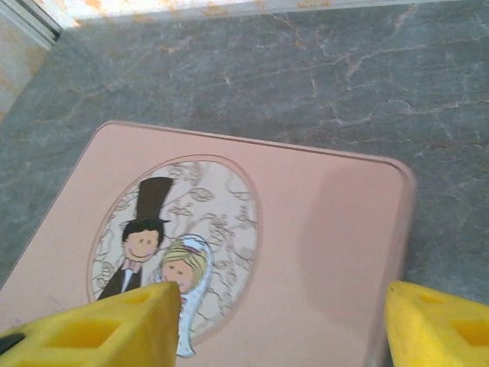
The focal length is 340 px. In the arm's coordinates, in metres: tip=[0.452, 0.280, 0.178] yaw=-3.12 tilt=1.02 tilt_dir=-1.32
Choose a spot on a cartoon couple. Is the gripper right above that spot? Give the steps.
Cartoon couple: at (142, 244)
Going straight down, the gripper lands at: (337, 323)
Offset right in the image ≈ -0.117 m
Offset up in the image ≈ 0.049 m
Image right, in the arm's axes = (cos(yaw), sin(yaw)) = (cos(-3.12), sin(-3.12)) = (-1.000, -0.022)
Image up, in the arm's axes = (-sin(yaw), cos(yaw)) = (0.022, -1.000)
Move = offset right × image right + offset up × image up = -0.117 × (-1.000, -0.022) + 0.049 × (0.022, -1.000) = (0.118, -0.046) m
Target = tip + move = (0.452, 0.280) + (0.118, -0.046) = (0.570, 0.234) m
Distance to move = √(0.118² + (-0.046)²) = 0.127 m
Lined up (within 0.02 m)? 0.127 ≥ 0.02, so no
